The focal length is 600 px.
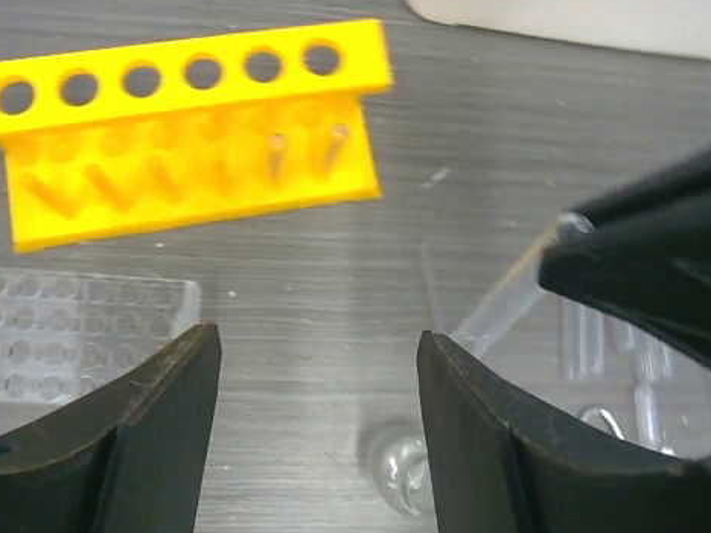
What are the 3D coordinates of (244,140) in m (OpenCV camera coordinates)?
(-0.072, -0.081, 0.384)

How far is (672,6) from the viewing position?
39.5cm

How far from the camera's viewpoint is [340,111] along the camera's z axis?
1.293 ft

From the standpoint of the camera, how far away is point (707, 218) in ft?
0.45

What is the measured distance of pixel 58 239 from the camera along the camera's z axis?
14.19 inches

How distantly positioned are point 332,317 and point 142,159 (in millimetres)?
158

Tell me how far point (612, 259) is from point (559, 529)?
0.11m

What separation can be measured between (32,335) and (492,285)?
0.29 metres

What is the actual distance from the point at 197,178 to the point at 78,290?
9.9 cm

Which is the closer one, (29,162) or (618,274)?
(618,274)

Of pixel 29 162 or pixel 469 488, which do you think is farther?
pixel 29 162

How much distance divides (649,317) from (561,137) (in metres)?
0.30

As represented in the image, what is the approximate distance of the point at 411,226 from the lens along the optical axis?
1.336 feet

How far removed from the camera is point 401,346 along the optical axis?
1.285ft

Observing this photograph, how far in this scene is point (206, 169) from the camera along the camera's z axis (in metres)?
0.38

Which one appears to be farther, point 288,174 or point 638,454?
point 288,174

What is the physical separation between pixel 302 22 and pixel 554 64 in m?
0.19

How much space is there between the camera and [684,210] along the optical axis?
0.472ft

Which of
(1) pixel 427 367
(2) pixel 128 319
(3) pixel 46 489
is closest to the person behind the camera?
(3) pixel 46 489

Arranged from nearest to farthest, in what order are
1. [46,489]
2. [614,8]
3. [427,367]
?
1. [46,489]
2. [427,367]
3. [614,8]

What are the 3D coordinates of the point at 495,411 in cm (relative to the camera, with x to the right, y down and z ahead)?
(2.1, 2.2, 9.3)

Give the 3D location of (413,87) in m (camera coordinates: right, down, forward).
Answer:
(0.040, -0.126, 0.425)

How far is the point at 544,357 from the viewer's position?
0.41m
